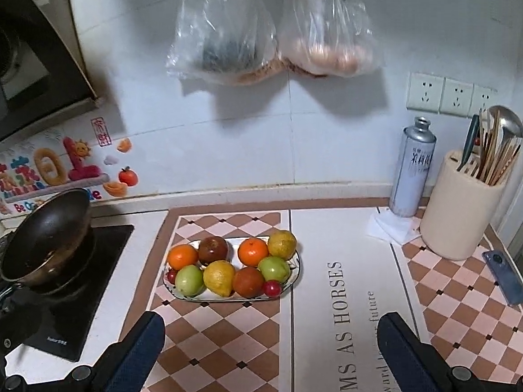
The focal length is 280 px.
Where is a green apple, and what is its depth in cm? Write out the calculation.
Pixel: (272, 267)
Endpoints: (258, 266), (290, 271)
Apparent span = √((290 − 258)² + (271 − 266)²) = 32 px
True span ≈ 5.9 cm
Depth = focal length × true span / apparent span = 280 × 5.9 / 32 = 51.6 cm
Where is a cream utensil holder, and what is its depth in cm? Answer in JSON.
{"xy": [463, 204], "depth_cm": 43.6}
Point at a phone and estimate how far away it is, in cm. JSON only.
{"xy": [505, 273], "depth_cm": 46.2}
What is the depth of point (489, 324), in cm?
39.9
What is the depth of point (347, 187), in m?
0.68
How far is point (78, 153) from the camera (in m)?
0.61
